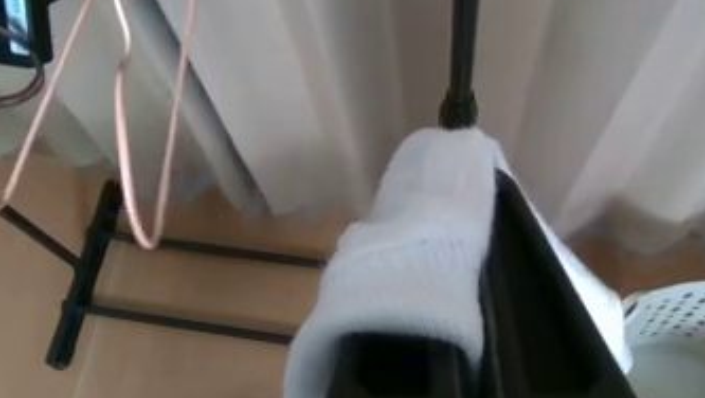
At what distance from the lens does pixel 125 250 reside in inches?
58.99

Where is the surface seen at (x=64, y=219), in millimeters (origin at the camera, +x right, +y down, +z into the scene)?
(-623, 45, 1554)

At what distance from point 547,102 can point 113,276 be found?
96.7 centimetres

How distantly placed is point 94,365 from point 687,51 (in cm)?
120.3

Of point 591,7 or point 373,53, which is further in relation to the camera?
point 373,53

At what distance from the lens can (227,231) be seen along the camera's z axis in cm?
150.0

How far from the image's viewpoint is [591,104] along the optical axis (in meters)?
0.927

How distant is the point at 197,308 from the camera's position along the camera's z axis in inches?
56.42

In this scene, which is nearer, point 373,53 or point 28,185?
point 373,53

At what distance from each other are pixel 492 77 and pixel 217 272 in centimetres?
74.7

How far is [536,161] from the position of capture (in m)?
1.170

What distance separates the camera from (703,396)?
123.9 cm

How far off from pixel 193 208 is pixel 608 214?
869 millimetres

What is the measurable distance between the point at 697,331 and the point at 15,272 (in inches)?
53.75

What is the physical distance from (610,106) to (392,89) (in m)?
0.335

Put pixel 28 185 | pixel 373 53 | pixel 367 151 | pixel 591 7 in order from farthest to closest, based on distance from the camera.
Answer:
1. pixel 28 185
2. pixel 367 151
3. pixel 373 53
4. pixel 591 7

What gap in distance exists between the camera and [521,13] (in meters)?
0.870

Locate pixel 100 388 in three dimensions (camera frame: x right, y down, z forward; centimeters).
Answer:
(-48.9, 37.3, 138.3)

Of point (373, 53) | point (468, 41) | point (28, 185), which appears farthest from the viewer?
point (28, 185)

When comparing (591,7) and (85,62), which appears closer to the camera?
(591,7)

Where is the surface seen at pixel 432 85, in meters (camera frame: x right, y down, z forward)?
(0.118, -0.161, 0.985)

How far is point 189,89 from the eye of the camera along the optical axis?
3.484ft

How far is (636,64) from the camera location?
80.7 centimetres
